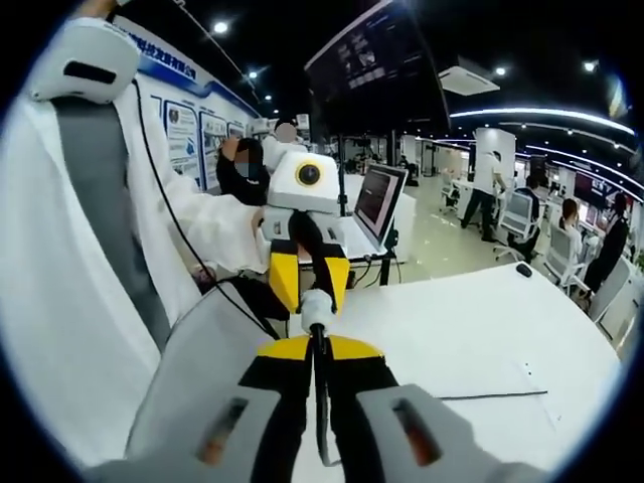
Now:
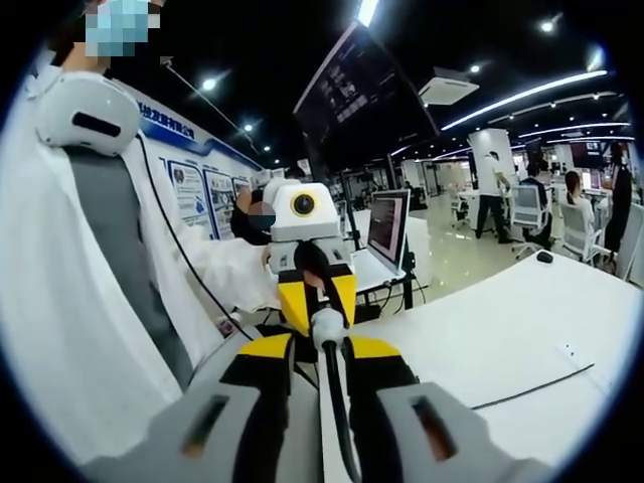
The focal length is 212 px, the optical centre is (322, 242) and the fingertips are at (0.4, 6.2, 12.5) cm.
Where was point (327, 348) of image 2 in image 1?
[315, 330]
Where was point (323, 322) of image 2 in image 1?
[313, 303]
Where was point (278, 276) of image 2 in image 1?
[270, 243]
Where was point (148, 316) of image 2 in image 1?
[129, 277]
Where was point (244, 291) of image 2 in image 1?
[228, 250]
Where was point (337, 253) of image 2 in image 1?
[331, 231]
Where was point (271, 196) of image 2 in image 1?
[276, 159]
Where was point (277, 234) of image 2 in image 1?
[274, 199]
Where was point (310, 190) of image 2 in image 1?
[318, 162]
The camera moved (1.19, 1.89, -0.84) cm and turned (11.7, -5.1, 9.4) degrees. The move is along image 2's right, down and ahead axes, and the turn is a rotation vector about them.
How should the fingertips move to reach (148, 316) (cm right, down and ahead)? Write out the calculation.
In image 1: (129, 277)
Lens distortion: too large to triangulate
Estimated depth ≈ 17.3 cm
Right of the camera ≈ -20.2 cm
Down from the camera ≈ 8.6 cm
Offset = (right, down, depth) - fingertips = (-20.2, 8.6, 17.3) - (0.4, 6.2, 12.5) = (-20.6, 2.4, 4.8) cm
Would closing now pinch that exact spot? no
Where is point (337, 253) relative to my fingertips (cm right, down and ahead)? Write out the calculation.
In image 1: (331, 231)
Lens distortion: small
Without the rotation = (331, 231) rotated by (-11.7, 5.1, -9.4) degrees = (352, 272)
Disparity in y = 272 - 253 = 19 px
Pixels from centre = 272 - 242 = 30 px
Depth = (focal length * move down - pixels from centre * move ahead) / disparity = (212 * 1.89 - 30 * (-0.84)) / 19 = (400.68 - (-25.2)) / 19 = 425.88 / 19 = 22.4 cm
Right of the camera = (x - centre x) * depth / focal length = (337 - 322) * 22.4 / 212 = 1.6 cm
Down from the camera = (y - centre y) * depth / focal length = (253 - 242) * 22.4 / 212 = 1.2 cm
Offset = (right, down, depth) - fingertips = (1.6, 1.2, 22.4) - (0.4, 6.2, 12.5) = (1.2, -5.0, 9.9) cm
Would closing now pinch that exact spot? no
